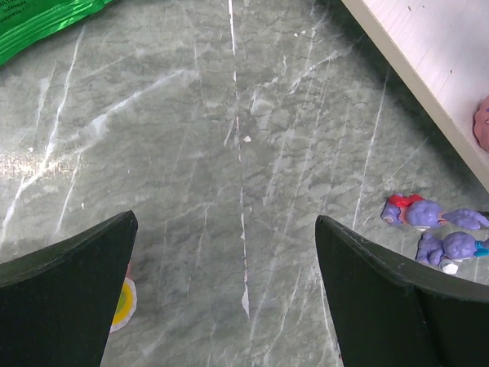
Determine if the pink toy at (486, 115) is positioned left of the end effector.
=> No.
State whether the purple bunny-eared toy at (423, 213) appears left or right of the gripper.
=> right
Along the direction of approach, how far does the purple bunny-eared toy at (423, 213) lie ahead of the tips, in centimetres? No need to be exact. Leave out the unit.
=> 9
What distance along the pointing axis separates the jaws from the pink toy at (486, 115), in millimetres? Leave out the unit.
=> 161
